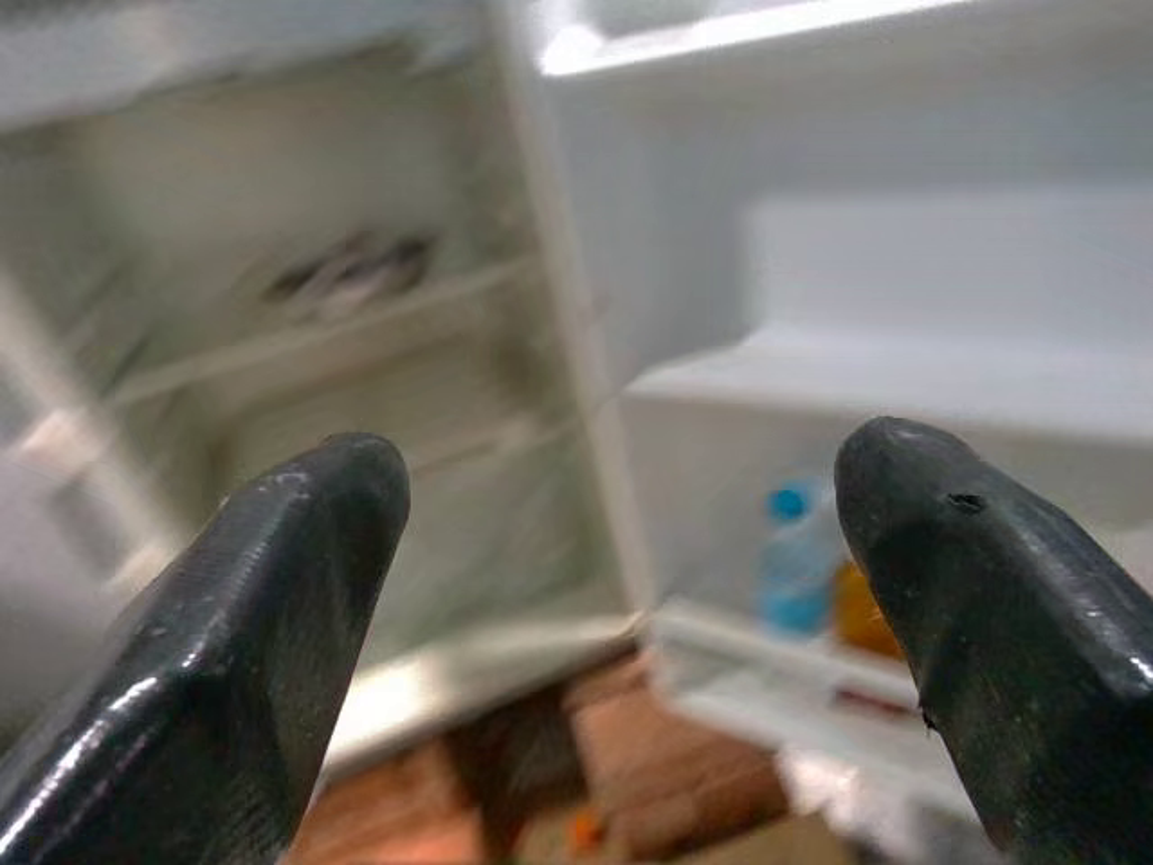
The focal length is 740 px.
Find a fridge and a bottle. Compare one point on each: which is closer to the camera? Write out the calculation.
Fridge: at (734, 229), depth ≈ 47.7 cm
Bottle: at (802, 557), depth ≈ 54.0 cm
Comparison: 47.7 < 54.0
Closer: fridge
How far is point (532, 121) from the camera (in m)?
0.424
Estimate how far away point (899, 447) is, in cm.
9.1
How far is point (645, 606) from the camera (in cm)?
61.5
